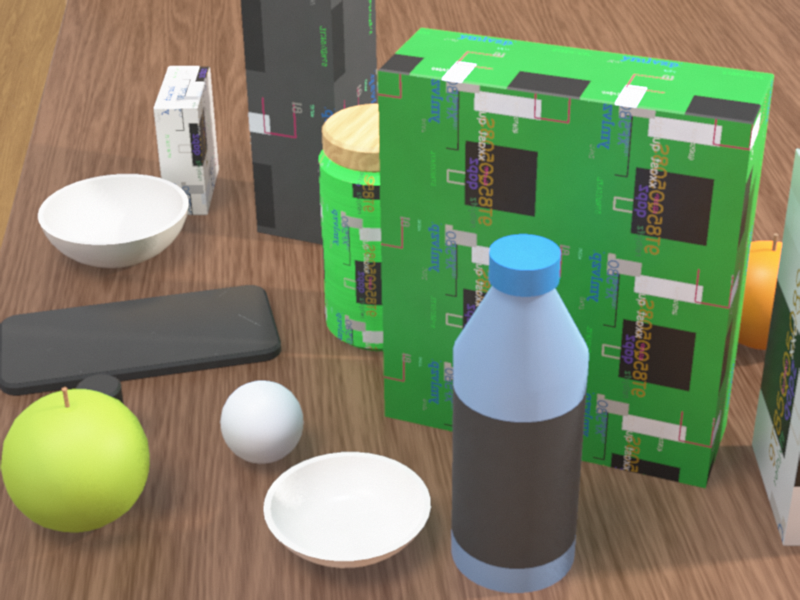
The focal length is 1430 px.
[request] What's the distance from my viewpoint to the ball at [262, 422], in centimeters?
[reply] 72
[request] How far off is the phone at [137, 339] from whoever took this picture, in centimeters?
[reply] 83
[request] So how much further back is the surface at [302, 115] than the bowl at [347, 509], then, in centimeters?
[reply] 19
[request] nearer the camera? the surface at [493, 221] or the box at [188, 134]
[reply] surface at [493, 221]
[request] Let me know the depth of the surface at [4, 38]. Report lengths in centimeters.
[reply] 289
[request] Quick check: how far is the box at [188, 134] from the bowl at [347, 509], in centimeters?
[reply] 34
